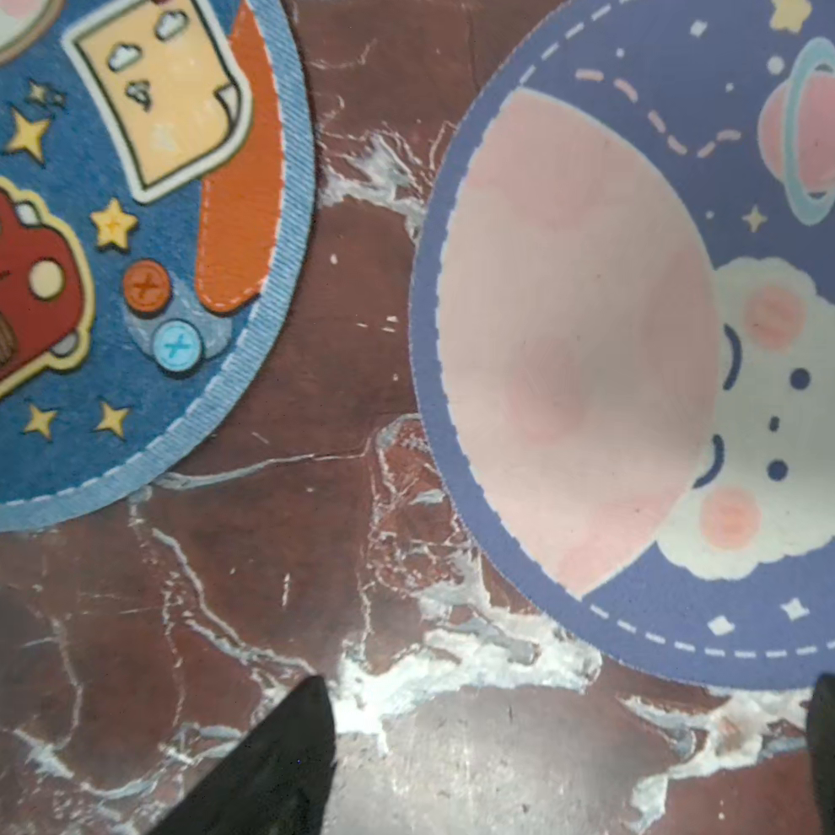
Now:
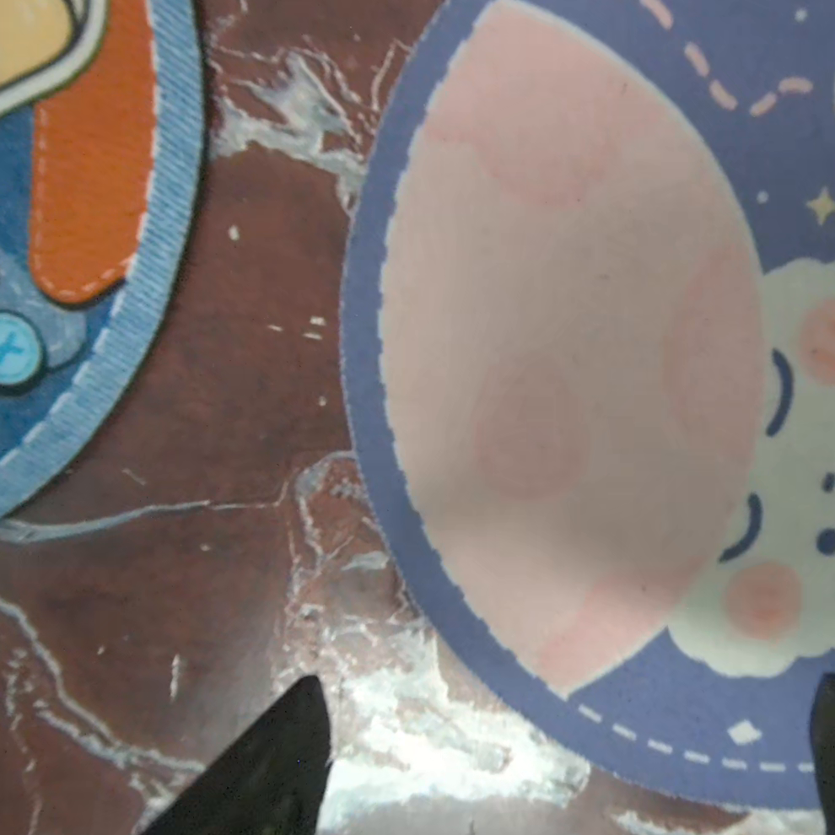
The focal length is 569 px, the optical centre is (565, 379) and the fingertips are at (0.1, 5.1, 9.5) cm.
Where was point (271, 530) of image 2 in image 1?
[358, 475]
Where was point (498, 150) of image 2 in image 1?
[518, 192]
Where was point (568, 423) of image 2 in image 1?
[575, 386]
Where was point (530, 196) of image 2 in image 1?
[541, 222]
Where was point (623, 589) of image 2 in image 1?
[621, 512]
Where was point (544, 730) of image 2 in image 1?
[565, 627]
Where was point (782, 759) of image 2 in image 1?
[752, 648]
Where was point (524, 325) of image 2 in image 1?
[540, 315]
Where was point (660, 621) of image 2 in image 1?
[650, 537]
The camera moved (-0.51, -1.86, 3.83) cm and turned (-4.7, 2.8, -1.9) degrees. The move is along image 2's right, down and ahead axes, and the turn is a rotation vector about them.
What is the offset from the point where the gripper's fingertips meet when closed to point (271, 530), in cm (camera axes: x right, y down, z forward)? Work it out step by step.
In image 1: (358, 475)
Lens distortion: small
With the camera's turn undone = (358, 475) rotated by (4.7, -2.8, 1.9) degrees = (326, 422)
Shift in y = 422 - 530 = -108 px
Pixels from centre = 422 - 379 = 43 px
Depth = (focal length * move down - pixels from centre * move ahead) / shift = (569 * (-1.86) - 43 * 3.83) / (-108) = (-1058.34 - 164.69) / (-108) = -1223.03 / (-108) = 11.3 cm
Right of the camera: about -5.8 cm
Down from the camera: about 2.8 cm
From the fingertips = (right, down, depth) - fingertips = (-5.8, 2.8, 11.3) - (0.1, 5.1, 9.5) = (-5.9, -2.3, 1.8) cm
Would closing now pinch that exact spot? no
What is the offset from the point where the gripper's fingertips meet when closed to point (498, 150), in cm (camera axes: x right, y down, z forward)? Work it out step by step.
In image 1: (518, 192)
Lens distortion: small, but non-square pixels can throw off triangulation
Depth: about 10.5 cm
Right of the camera: about -1.2 cm
Down from the camera: about -3.9 cm
From the fingertips = (right, down, depth) - fingertips = (-1.2, -3.9, 10.5) - (0.1, 5.1, 9.5) = (-1.3, -9.0, 1.0) cm
Would closing now pinch that exact spot? no
